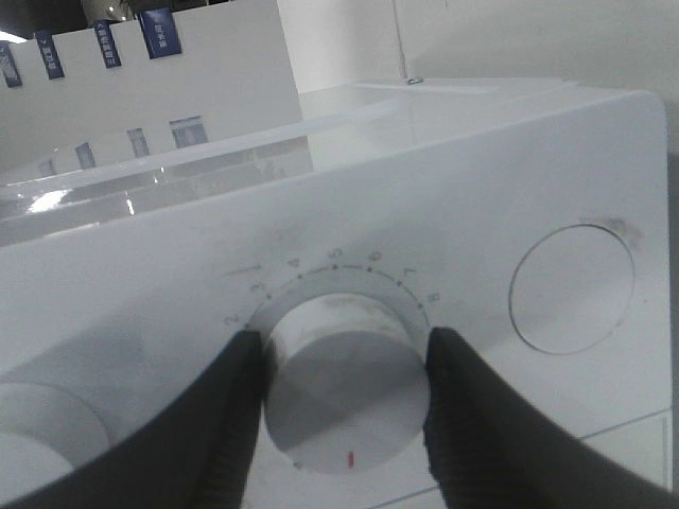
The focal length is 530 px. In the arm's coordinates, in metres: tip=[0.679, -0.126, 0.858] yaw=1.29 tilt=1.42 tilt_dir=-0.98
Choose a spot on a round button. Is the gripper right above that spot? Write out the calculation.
Round button: at (573, 290)
Going straight down, the gripper lands at: (340, 372)
Error right in the picture: about -0.007 m (measured in the arm's xy plane; from this camera angle, the point appears right of the landing spot)
Error up in the picture: about -0.009 m (measured in the arm's xy plane; from this camera angle, the point appears above the landing spot)
Picture right, in the arm's axes = (cos(yaw), sin(yaw)) = (cos(1.29), sin(1.29)) = (0.277, 0.961)
Picture up, in the arm's axes = (-sin(yaw), cos(yaw)) = (-0.961, 0.277)
Move = error right * picture right + error up * picture up = -0.007 * (0.277, 0.961) + (-0.009) * (-0.961, 0.277) = (0.007, -0.009) m
New position = tip + move = (0.679, -0.126) + (0.007, -0.009) = (0.686, -0.135) m
Length of the move = sqrt(0.007^2 + (-0.009)^2) = 0.011 m
Lined up (within 0.02 m)? 0.011 < 0.02, so yes
